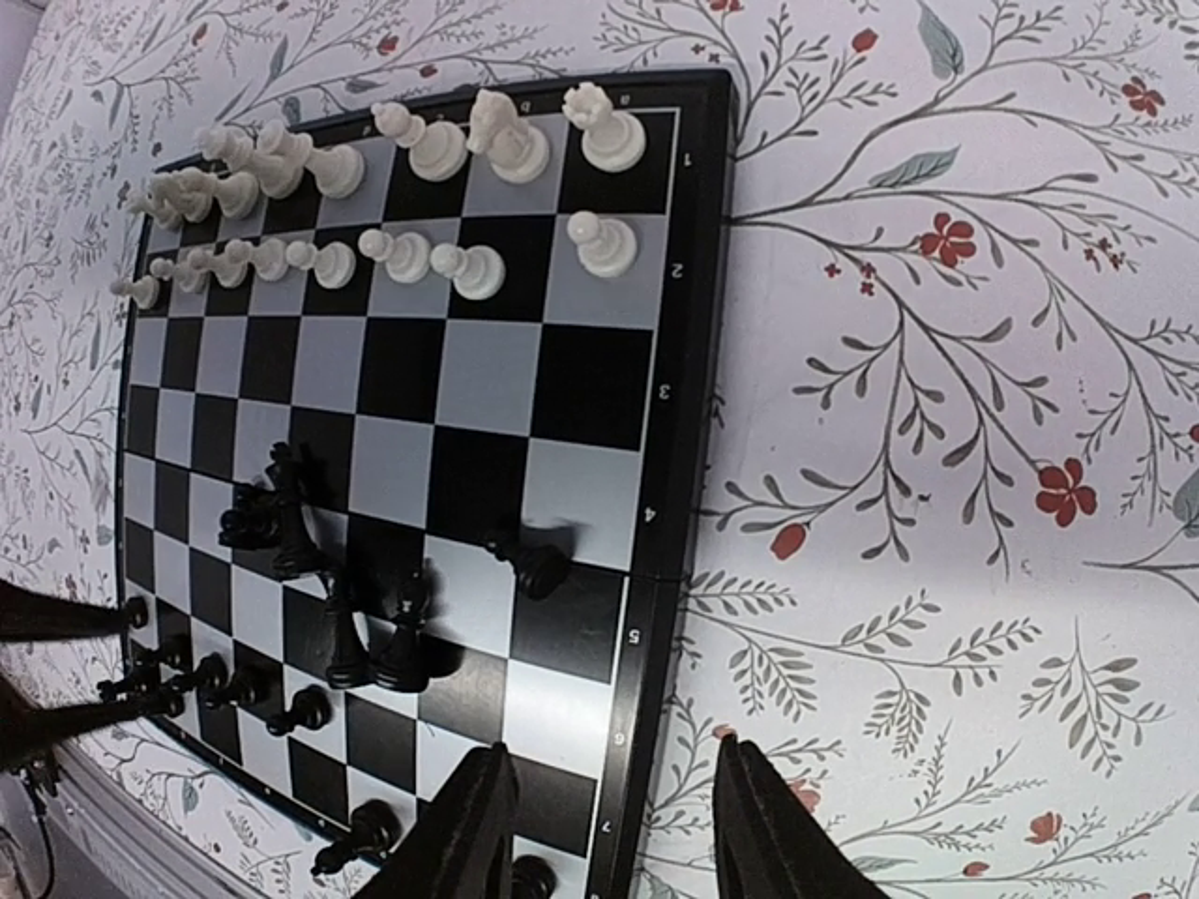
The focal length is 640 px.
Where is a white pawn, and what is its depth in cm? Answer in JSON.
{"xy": [476, 270], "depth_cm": 17.0}
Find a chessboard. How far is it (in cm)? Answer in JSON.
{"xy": [544, 403], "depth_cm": 17.3}
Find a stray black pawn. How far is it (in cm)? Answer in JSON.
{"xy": [371, 834], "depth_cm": 18.6}
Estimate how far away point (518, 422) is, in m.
0.176
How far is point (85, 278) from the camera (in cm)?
30.0
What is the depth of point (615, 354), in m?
0.166
